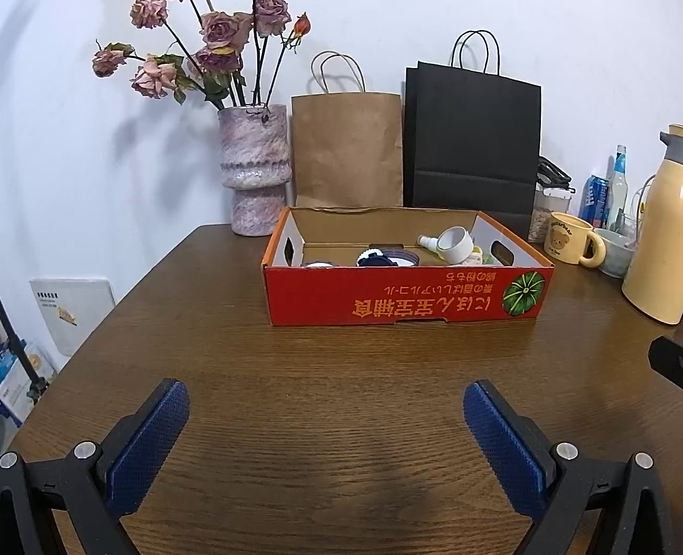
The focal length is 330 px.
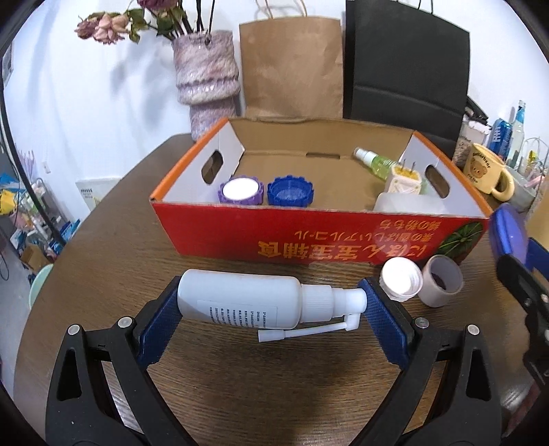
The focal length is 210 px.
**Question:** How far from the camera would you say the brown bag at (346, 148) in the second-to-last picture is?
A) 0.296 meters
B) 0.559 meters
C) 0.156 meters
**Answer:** B) 0.559 meters

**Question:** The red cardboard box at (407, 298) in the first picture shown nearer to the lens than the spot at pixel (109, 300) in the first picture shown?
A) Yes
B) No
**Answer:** A) Yes

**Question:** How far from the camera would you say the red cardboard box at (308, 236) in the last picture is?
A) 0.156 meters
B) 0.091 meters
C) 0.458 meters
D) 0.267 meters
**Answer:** A) 0.156 meters

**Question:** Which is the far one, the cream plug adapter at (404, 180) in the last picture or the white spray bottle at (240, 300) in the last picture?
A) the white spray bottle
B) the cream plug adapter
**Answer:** B) the cream plug adapter

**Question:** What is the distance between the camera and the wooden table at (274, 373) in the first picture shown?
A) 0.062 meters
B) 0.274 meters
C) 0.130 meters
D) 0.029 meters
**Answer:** B) 0.274 meters

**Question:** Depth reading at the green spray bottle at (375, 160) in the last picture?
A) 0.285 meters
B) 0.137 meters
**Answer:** A) 0.285 meters

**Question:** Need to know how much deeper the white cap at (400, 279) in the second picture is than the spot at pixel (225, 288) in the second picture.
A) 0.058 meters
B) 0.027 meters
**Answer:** A) 0.058 meters

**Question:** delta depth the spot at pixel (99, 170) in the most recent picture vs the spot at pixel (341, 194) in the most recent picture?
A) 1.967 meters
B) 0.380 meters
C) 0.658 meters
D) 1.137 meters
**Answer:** B) 0.380 meters

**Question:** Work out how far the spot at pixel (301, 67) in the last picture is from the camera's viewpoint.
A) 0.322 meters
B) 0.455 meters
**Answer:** A) 0.322 meters

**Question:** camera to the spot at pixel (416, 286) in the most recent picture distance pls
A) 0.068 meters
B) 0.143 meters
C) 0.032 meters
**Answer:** B) 0.143 meters

